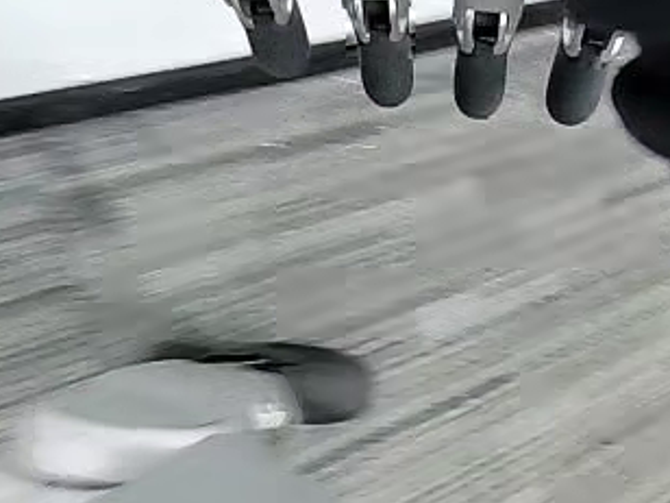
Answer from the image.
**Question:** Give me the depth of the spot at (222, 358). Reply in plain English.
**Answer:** I'd say 59.4 centimetres.

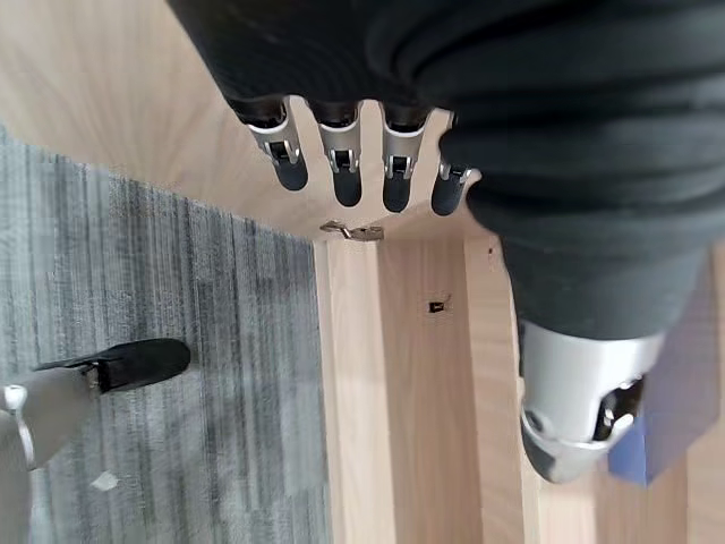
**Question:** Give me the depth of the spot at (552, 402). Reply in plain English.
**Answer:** I'd say 8.0 centimetres.

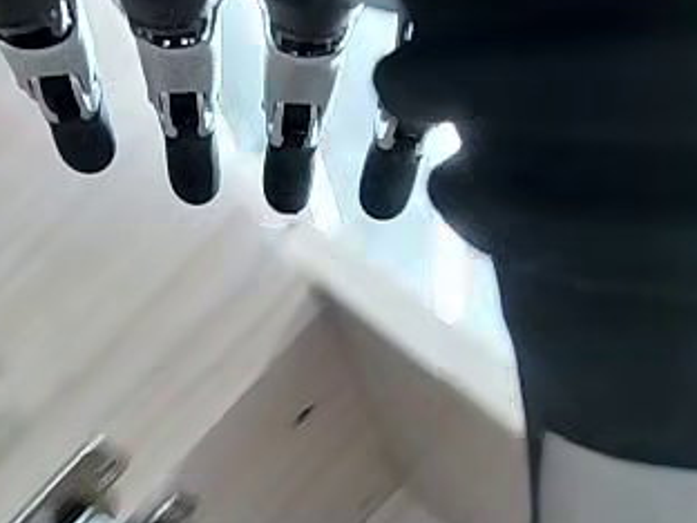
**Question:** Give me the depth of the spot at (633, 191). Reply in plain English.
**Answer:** I'd say 5.1 centimetres.

